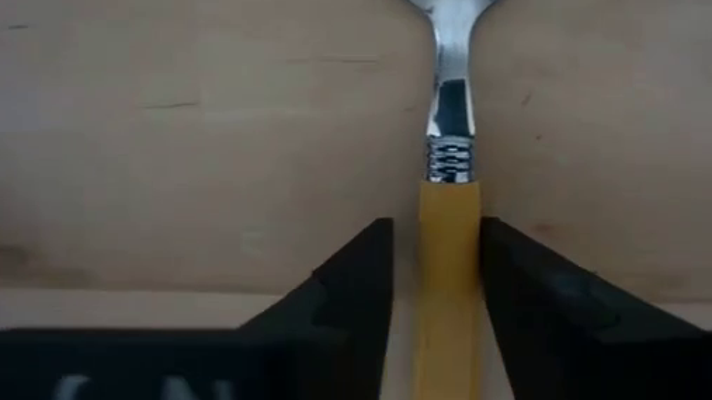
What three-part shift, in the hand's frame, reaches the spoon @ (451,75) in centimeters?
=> 0.0 centimeters right / 4.0 centimeters up / 0.2 centimeters forward
